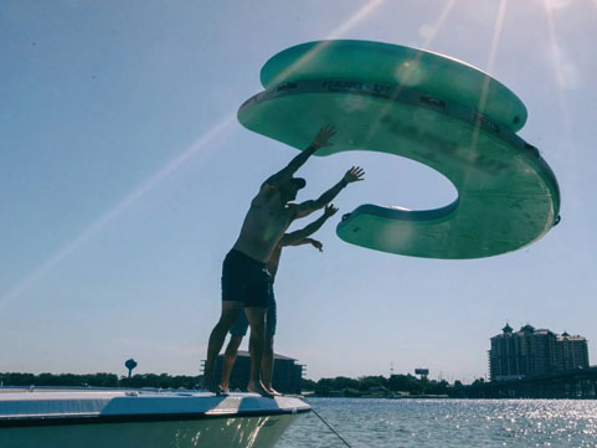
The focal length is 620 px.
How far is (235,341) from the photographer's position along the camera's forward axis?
21.3 feet

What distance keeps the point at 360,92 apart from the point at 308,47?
808 millimetres

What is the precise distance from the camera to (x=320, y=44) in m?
6.68

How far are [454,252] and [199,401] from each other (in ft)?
18.5

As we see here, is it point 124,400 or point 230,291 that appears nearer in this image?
point 124,400

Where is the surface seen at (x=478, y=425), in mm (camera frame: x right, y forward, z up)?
(11098, 38423, -12322)

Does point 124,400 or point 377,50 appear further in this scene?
point 377,50

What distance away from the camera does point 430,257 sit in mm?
9652

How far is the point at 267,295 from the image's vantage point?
246 inches

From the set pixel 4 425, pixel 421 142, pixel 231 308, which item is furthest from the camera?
pixel 421 142

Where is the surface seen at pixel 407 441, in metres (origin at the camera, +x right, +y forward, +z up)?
(3.89, 22.24, -7.67)

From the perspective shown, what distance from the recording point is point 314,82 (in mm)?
6662

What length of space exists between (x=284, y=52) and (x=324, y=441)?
16.1 m

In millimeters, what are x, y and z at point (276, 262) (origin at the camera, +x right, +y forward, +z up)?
(-257, 7278, -443)

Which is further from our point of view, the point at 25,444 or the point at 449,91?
the point at 449,91

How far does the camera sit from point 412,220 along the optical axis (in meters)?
8.82

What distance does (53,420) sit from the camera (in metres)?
3.82

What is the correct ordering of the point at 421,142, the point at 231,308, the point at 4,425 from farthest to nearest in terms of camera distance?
the point at 421,142, the point at 231,308, the point at 4,425

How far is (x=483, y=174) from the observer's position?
7.36m

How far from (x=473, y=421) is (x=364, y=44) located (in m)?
42.9

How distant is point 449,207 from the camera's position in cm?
854

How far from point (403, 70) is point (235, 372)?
3531cm

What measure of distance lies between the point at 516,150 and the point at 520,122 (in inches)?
16.1
